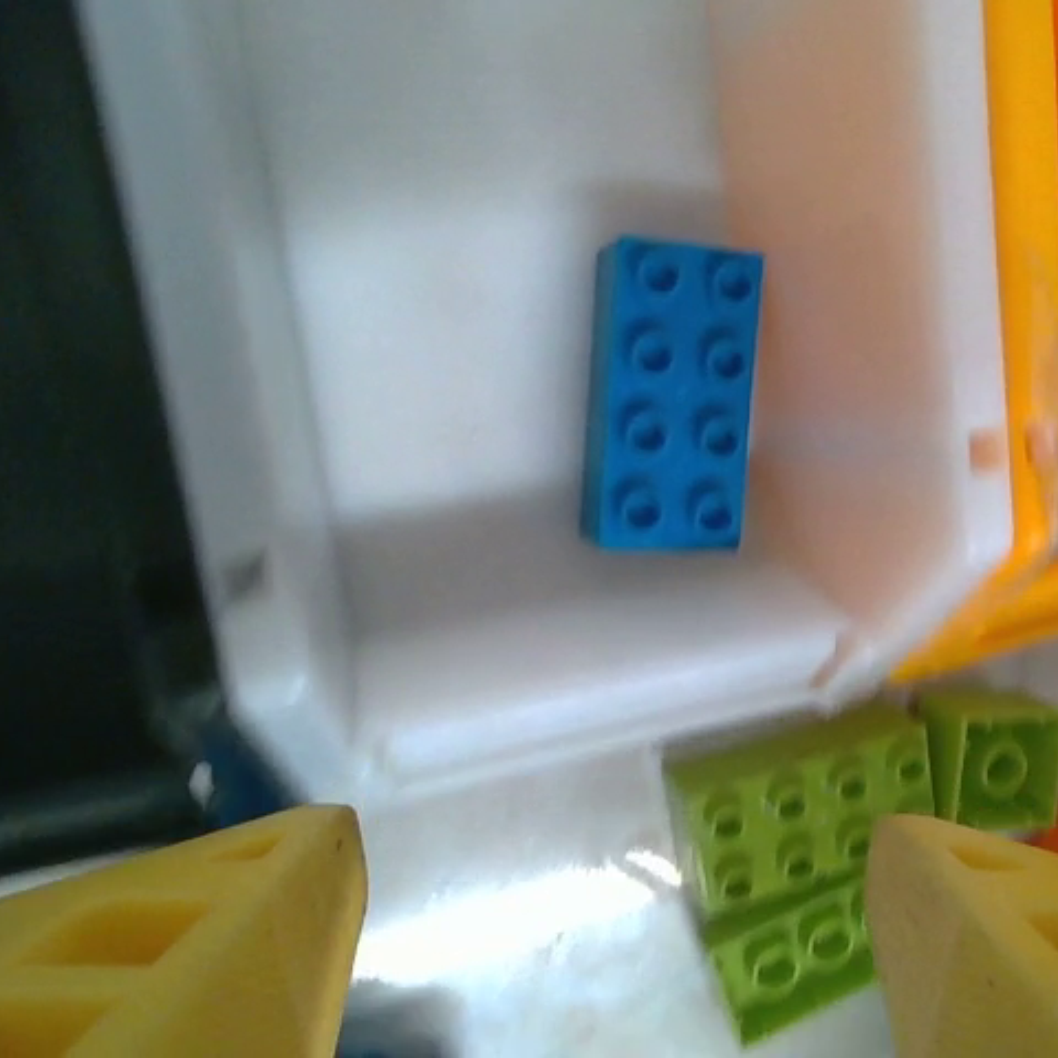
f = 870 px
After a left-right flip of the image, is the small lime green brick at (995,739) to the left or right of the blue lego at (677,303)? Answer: left
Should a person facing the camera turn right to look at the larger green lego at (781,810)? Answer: no
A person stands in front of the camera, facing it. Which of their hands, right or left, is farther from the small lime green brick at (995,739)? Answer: right
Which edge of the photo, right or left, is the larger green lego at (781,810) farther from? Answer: left
